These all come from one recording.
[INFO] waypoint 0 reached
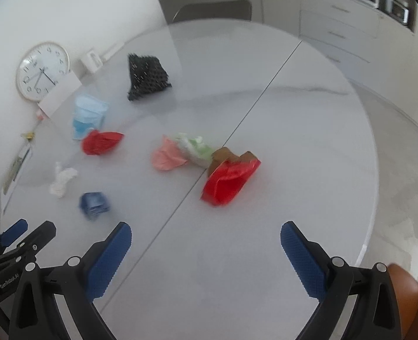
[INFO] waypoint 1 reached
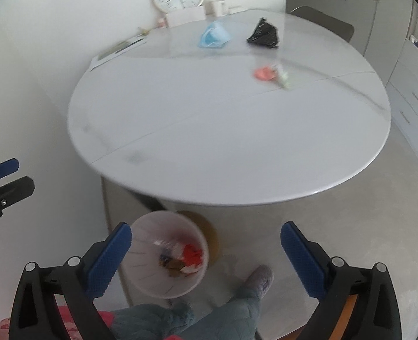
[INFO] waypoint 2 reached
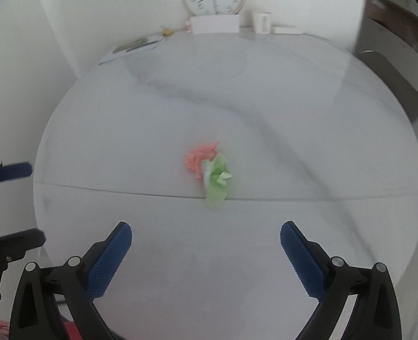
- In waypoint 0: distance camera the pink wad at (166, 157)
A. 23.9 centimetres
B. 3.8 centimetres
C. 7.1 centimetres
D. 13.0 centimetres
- A.
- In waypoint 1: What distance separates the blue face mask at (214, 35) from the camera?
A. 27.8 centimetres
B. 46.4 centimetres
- B.
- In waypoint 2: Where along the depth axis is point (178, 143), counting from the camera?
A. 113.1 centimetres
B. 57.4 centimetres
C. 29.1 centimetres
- C.
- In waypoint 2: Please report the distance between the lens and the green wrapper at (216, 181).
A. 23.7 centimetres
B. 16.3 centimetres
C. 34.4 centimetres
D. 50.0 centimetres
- A.
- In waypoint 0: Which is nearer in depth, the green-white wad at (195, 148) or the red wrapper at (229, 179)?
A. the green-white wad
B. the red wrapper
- B.
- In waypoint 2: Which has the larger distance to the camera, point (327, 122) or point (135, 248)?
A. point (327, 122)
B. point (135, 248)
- A.
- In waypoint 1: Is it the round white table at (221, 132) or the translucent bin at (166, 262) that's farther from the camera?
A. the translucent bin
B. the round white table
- A.
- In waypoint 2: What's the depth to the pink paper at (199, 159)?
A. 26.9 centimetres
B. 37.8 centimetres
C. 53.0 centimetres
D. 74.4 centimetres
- A.
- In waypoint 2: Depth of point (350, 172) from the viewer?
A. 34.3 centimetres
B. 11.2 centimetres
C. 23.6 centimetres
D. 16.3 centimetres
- C.
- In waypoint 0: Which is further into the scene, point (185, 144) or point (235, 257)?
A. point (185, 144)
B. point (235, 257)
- A.
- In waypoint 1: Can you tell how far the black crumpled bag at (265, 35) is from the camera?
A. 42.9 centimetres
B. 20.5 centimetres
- A.
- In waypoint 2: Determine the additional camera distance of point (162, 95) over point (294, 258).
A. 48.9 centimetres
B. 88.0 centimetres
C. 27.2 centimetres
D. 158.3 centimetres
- C.
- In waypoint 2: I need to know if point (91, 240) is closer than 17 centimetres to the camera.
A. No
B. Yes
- A.
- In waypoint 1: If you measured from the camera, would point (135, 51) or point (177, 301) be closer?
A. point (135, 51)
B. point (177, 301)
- A.
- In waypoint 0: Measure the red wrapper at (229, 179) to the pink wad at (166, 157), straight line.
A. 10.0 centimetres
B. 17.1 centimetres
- A.
